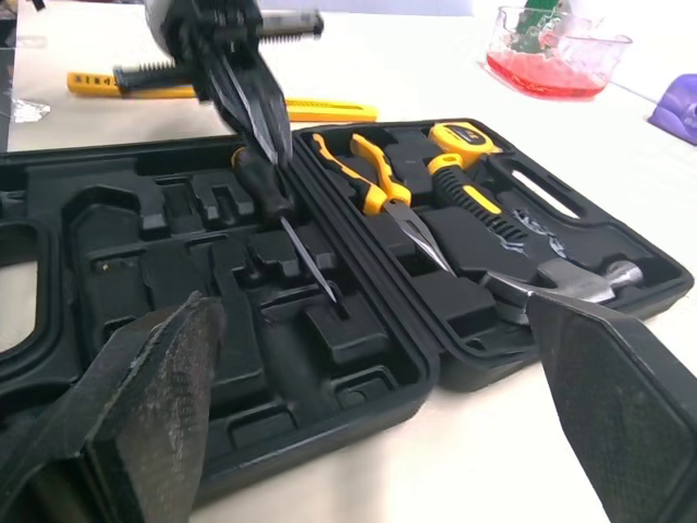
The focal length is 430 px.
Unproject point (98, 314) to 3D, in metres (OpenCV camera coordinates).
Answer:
(-0.118, 0.024, 0.202)

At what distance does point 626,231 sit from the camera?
28.3cm

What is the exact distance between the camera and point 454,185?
0.30 metres

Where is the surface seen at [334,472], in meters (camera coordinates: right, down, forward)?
(-0.005, 0.082, 0.168)

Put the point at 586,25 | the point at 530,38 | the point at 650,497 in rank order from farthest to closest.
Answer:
the point at 586,25 → the point at 530,38 → the point at 650,497

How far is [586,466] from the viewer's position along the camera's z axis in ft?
0.25

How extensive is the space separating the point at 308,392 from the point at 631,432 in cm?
13.7

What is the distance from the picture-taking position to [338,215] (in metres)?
0.26

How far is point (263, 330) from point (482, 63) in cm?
61.0

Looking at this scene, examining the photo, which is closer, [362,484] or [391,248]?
[362,484]

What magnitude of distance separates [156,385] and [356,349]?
0.14 meters

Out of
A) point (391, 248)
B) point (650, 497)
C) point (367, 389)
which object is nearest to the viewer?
point (650, 497)

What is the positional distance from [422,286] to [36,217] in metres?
0.20

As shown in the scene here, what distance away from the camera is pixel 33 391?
160mm

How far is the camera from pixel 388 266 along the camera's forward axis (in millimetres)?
226

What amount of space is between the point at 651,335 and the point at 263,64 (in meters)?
0.24

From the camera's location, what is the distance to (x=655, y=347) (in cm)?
6.6

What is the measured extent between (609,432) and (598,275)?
8.07 inches

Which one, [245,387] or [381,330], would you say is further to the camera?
[381,330]

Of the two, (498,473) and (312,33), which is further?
(312,33)

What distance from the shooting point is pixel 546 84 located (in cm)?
56.4

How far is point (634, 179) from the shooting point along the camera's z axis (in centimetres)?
41.7

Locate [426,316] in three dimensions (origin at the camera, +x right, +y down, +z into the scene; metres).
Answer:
(0.037, 0.025, 0.204)
